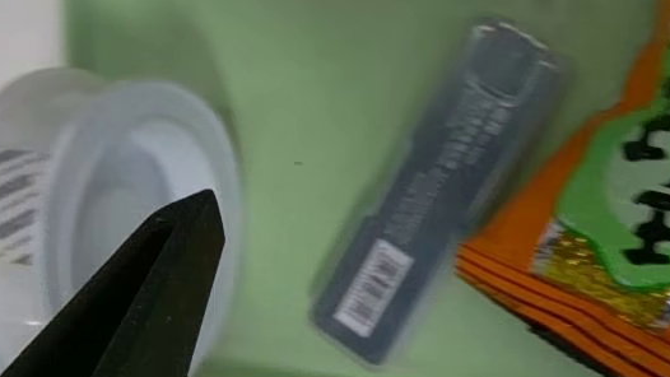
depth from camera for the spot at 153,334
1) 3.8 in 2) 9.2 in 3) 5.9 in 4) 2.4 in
1)
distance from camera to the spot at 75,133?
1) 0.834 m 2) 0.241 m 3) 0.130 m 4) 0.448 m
2)
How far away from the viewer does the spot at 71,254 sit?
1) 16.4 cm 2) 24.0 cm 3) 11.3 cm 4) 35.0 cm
2)
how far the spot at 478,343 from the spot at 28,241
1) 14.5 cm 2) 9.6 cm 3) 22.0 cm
1)
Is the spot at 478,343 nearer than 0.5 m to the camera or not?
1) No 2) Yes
2)
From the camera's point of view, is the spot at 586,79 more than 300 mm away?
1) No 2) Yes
1)
